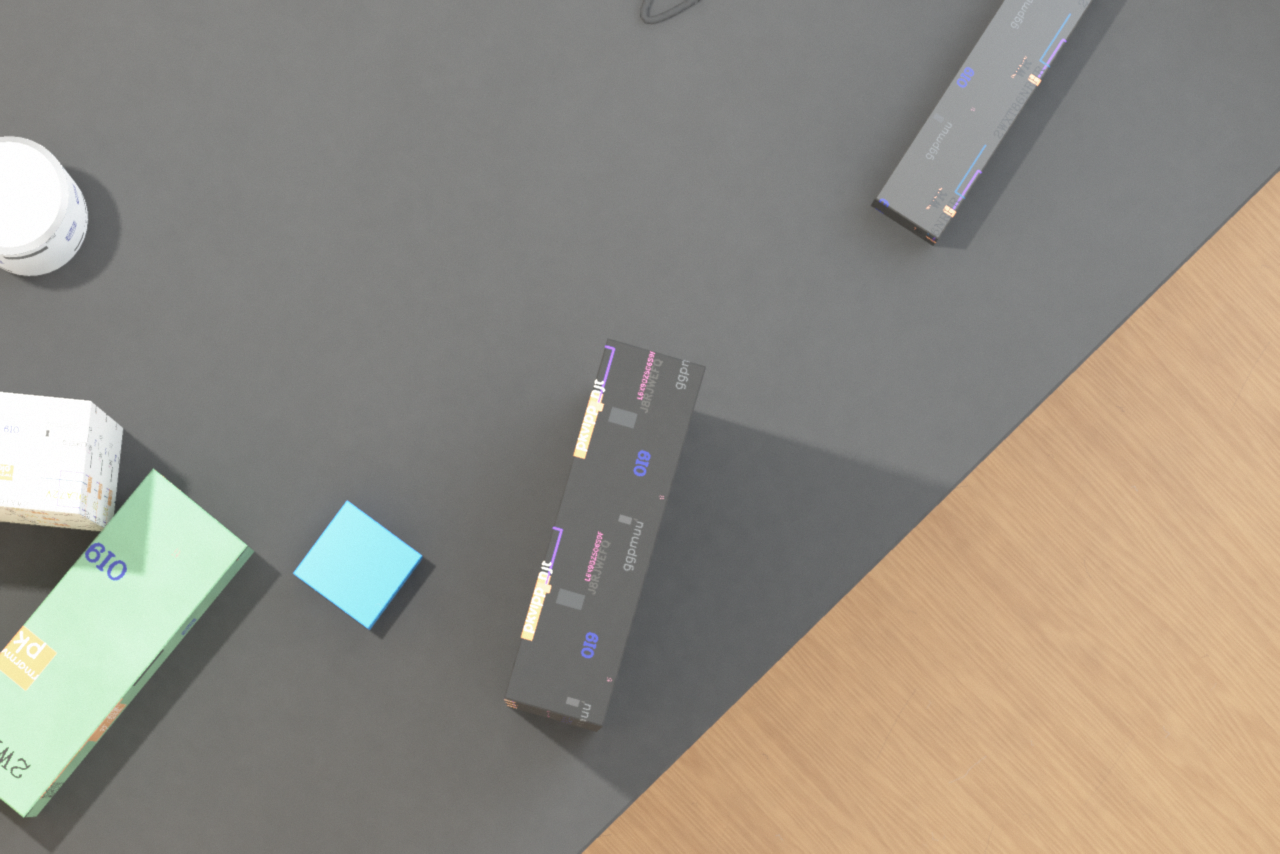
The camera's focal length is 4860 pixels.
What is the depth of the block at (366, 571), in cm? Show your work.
Actual size: about 5.4 cm
Edge pixels: (320, 537), (396, 593)
Size in the image = sqrt((396 - 320)^2 + (593 - 537)^2) = 94 px
Distance = focal length * actual size / size in the image = 4860 * 5.4 / 94 = 279.2 cm
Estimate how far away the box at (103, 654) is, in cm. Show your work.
Actual size: about 7.2 cm
Edge pixels: (42, 604), (141, 686)
Size in the image = sqrt((141 - 42)^2 + (686 - 604)^2) = 129 px
Distance = focal length * actual size / size in the image = 4860 * 7.2 / 129 = 271.3 cm
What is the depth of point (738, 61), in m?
2.825
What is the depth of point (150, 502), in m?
2.730
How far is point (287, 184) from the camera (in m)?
2.814
